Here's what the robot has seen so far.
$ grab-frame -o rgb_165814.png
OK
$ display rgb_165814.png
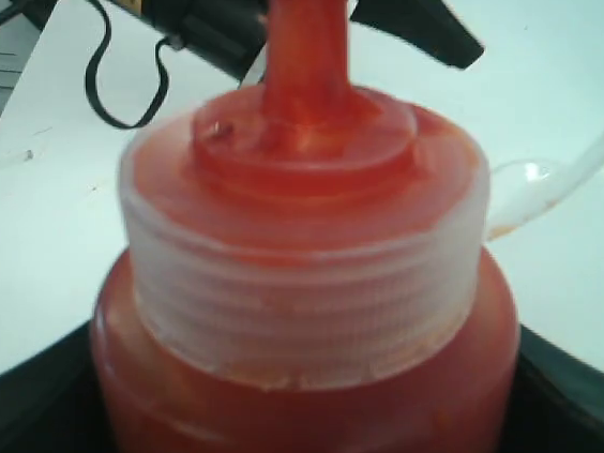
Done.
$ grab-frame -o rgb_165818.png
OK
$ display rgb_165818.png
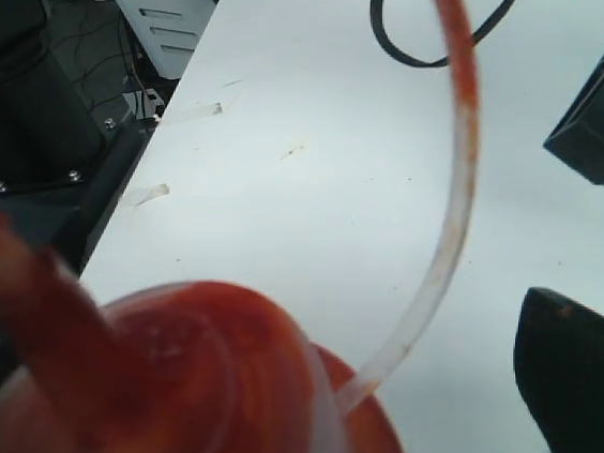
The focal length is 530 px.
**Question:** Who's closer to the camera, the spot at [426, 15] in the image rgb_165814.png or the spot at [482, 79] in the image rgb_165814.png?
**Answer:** the spot at [426, 15] in the image rgb_165814.png

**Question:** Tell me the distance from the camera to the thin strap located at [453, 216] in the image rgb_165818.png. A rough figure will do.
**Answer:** approximately 317 mm

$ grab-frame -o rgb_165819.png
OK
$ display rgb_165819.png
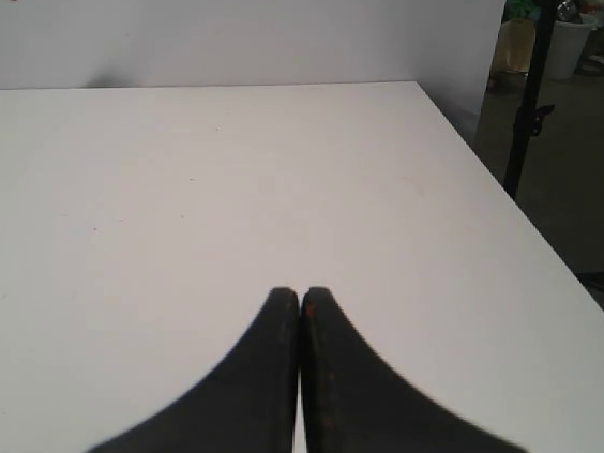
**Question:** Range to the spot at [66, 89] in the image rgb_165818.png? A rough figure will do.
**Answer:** approximately 409 mm

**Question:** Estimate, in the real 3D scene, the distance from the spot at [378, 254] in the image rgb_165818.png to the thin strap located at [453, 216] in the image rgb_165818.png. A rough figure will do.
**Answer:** approximately 51 mm

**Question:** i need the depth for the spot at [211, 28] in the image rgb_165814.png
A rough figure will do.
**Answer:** approximately 231 mm

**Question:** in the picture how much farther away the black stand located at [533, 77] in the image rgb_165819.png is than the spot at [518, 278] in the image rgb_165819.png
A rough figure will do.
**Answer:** approximately 354 mm

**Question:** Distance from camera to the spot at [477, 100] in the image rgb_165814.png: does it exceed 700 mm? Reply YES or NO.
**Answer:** NO

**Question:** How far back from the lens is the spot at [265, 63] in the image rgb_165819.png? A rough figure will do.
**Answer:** approximately 688 mm

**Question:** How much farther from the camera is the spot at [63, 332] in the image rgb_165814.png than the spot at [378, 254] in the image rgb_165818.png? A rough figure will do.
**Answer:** 47 mm

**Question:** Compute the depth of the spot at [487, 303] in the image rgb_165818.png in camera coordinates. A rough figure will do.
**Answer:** approximately 270 mm

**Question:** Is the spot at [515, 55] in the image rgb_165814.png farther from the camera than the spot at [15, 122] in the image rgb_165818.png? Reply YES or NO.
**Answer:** YES

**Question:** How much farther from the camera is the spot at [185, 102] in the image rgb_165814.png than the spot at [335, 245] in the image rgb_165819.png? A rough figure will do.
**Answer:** 121 mm

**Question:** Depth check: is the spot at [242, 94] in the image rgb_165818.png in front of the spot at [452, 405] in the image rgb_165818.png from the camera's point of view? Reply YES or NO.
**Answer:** NO

